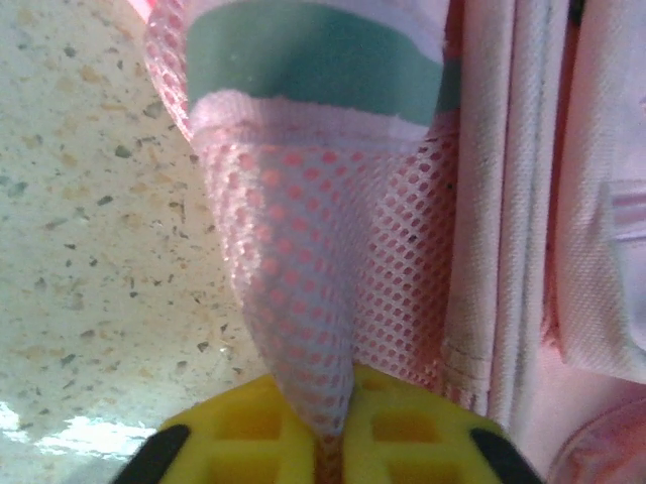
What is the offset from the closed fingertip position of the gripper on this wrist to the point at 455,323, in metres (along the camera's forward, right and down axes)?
(-0.006, 0.028, -0.016)

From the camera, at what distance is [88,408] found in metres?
0.092

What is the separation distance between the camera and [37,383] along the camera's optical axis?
8.6 cm

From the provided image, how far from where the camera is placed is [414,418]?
0.068 metres

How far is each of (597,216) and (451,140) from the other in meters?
0.036

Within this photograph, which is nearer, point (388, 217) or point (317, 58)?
point (317, 58)

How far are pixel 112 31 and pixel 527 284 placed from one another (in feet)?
0.326

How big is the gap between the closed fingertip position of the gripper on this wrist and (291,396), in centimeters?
3.2

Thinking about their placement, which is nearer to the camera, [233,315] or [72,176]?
[72,176]

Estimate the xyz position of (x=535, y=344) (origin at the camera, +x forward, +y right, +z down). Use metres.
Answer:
(0.086, 0.047, 0.023)

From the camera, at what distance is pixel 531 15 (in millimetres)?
67

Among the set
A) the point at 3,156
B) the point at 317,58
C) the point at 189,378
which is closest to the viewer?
the point at 317,58

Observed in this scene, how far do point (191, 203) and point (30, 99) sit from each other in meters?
0.036

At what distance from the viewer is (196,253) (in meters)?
0.097

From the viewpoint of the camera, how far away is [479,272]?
8.1 centimetres

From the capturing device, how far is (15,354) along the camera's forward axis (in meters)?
0.083

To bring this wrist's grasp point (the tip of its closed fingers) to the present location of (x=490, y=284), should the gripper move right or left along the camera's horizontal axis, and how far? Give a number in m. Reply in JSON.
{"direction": "right", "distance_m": 0.033}

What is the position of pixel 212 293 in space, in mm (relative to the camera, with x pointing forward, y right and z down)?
(101, -29, 14)

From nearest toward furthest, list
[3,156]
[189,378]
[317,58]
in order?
[317,58], [3,156], [189,378]

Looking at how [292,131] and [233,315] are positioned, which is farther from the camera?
[233,315]

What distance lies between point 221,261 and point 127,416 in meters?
0.045

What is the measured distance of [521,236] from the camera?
0.078m

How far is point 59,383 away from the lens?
8.8 cm

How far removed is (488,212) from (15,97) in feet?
0.308

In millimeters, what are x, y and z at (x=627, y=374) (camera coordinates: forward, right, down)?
(90, 70, 31)
